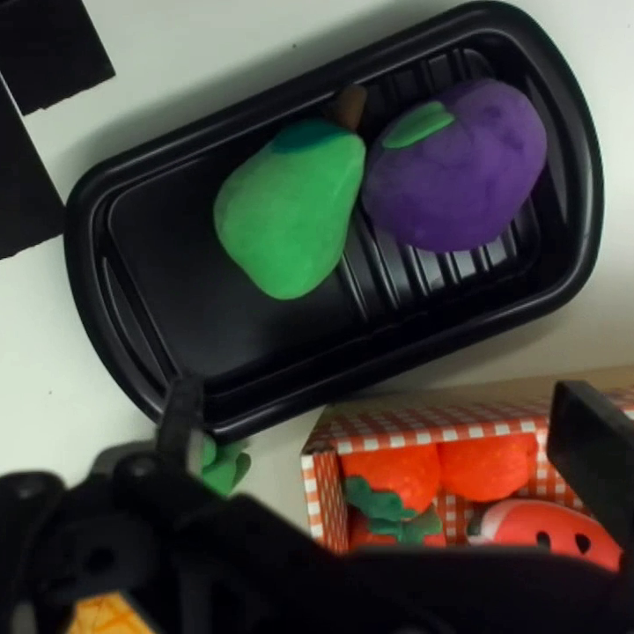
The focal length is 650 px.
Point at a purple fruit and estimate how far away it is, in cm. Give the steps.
Pixel: (454, 159)
Edge pixels: (396, 121), (519, 207)
Span in pixels = √((519 − 396)² + (207 − 121)²) = 150 px
Real span ≈ 6.5 cm
Distance from the camera = focal length × real span / span in pixels = 650 × 6.5 / 150 = 28.2 cm
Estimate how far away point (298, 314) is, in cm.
35.1
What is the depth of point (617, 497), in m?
0.129
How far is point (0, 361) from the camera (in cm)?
35.1
